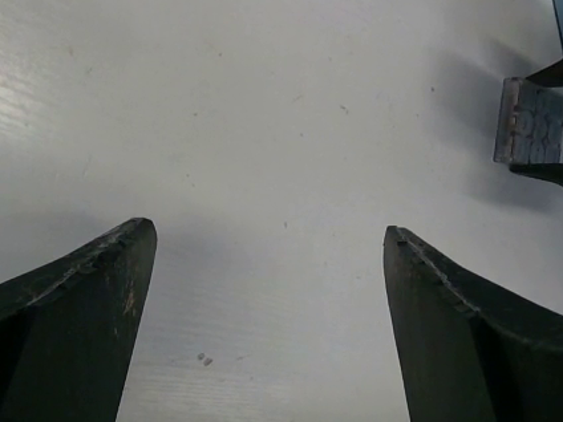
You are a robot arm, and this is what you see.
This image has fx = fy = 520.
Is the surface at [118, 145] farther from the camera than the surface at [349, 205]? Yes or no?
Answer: No.
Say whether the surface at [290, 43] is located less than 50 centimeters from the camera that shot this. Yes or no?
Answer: Yes.
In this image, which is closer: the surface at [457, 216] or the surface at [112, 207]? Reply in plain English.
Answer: The surface at [112, 207] is nearer.
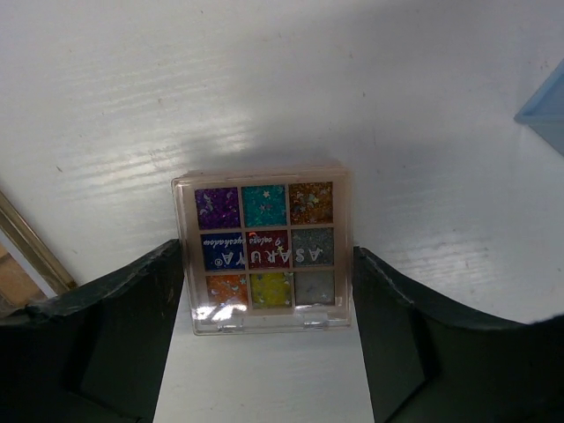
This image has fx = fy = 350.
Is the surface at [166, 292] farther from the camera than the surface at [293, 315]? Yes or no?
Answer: No.
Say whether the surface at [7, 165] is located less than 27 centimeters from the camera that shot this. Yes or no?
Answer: Yes.
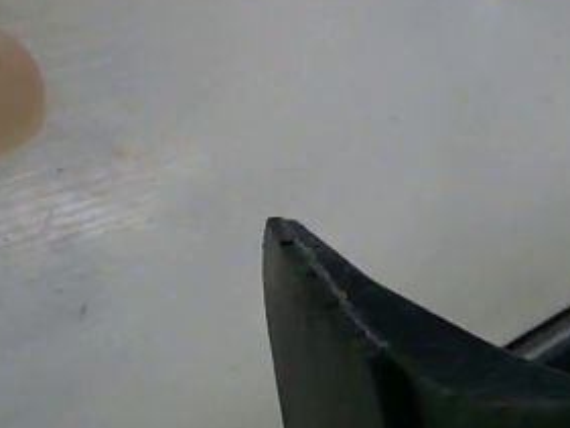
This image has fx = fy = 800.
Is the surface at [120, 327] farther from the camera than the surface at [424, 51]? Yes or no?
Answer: No.
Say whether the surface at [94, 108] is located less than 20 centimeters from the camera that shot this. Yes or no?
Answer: No.
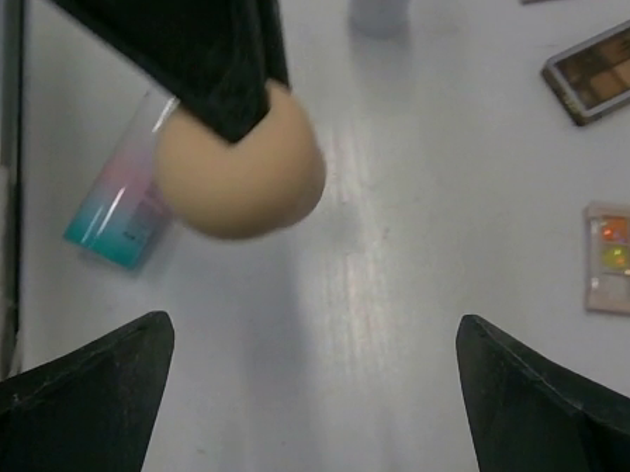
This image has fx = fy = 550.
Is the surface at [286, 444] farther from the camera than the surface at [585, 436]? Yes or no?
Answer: Yes.
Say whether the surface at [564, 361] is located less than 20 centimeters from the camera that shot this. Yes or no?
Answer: No.
